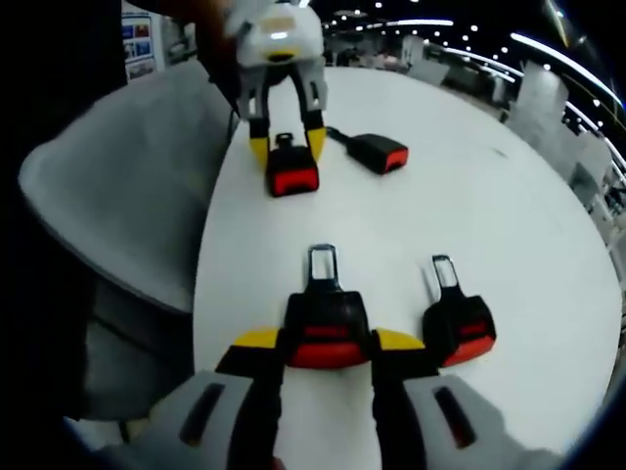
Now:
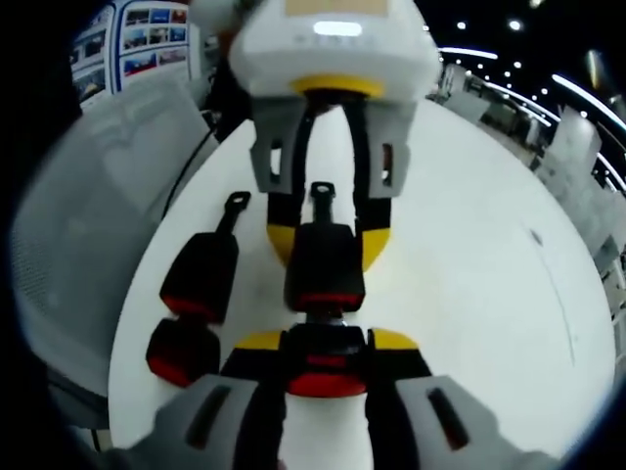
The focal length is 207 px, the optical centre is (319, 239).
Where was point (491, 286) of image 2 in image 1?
[471, 170]
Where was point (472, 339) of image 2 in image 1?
[471, 191]
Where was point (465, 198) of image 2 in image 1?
[438, 130]
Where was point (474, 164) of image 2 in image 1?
[441, 113]
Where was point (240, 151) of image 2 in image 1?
hidden
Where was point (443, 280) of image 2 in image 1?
[439, 164]
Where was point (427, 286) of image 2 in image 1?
[430, 166]
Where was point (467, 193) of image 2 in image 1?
[439, 128]
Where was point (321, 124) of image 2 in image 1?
hidden
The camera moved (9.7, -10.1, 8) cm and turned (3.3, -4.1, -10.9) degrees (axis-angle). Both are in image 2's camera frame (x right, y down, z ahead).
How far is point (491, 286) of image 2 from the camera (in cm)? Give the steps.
In image 1: (471, 170)
Lens distortion: too large to triangulate
Depth by eye ≈ 16.9 cm
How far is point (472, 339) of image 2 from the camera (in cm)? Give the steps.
In image 1: (471, 191)
Lens distortion: too large to triangulate
Depth by eye ≈ 13.2 cm
